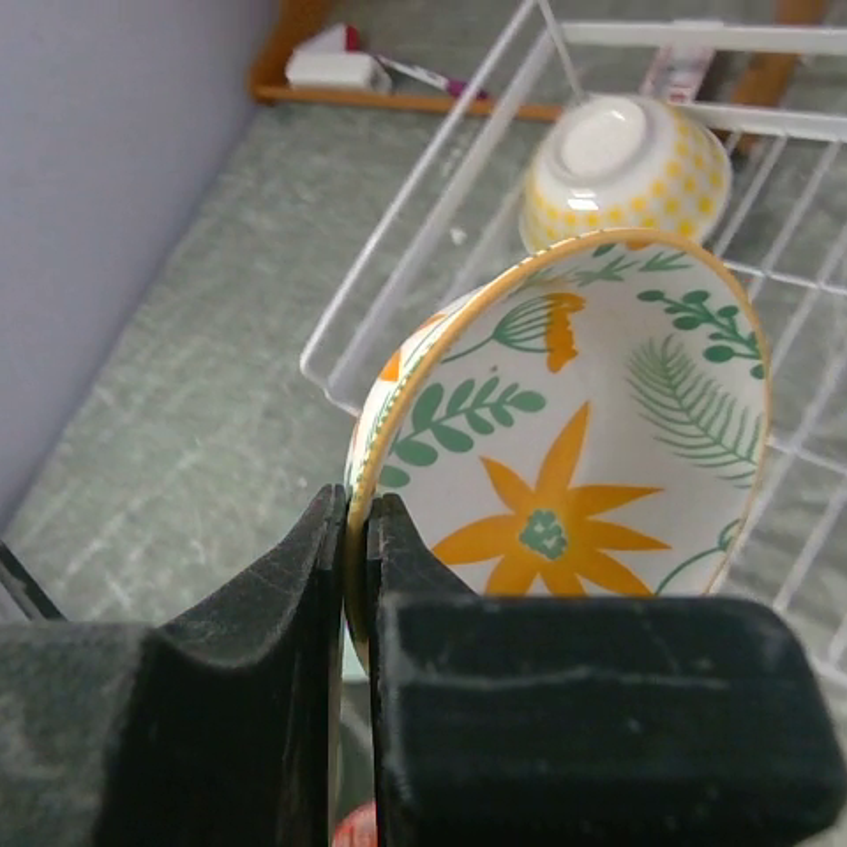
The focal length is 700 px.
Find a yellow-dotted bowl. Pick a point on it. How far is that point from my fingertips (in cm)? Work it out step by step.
Where the fingertips would meet: pixel (376, 497), depth ~ 14.9 cm
Yellow-dotted bowl: pixel (625, 168), depth ~ 36.1 cm
Ahead = object depth - fingertip depth = 36.1 - 14.9 = 21.2 cm
Right of the fingertips ~ 12.6 cm
Down from the fingertips ~ -14.7 cm
Distance = sqrt(ahead**2 + right**2 + down**2) = sqrt(21.2**2 + 12.6**2 + (-14.7)**2) = 28.7 cm
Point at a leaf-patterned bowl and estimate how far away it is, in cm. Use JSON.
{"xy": [590, 459], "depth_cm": 20.1}
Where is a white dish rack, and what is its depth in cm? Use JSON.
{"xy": [447, 198], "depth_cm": 40.2}
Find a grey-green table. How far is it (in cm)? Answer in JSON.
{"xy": [203, 406], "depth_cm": 60.8}
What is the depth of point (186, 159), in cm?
72.4
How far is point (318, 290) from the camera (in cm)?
58.8
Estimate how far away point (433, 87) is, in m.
0.600
